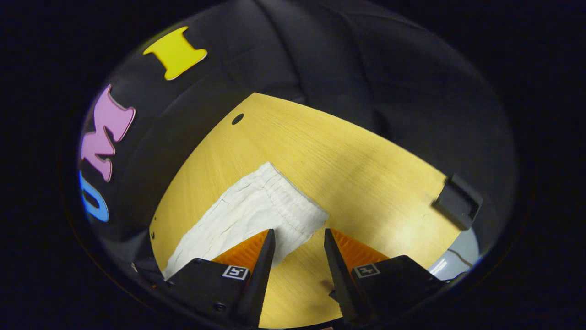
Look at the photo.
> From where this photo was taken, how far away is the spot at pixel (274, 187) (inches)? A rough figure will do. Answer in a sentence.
From the viewpoint of this photo, the spot at pixel (274, 187) is 9 in away.
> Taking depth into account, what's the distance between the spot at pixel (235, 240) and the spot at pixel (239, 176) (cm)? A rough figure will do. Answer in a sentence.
The direct distance between the spot at pixel (235, 240) and the spot at pixel (239, 176) works out to 14 cm.
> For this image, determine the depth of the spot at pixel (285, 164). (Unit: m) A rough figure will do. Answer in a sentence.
From the viewpoint of this photo, the spot at pixel (285, 164) is 0.24 m away.
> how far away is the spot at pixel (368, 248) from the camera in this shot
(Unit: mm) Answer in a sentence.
The depth of the spot at pixel (368, 248) is 87 mm.
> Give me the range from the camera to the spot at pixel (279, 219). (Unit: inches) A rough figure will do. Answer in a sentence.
Looking through the camera, the spot at pixel (279, 219) is about 7 in away.
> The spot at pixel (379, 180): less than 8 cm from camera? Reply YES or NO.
NO.
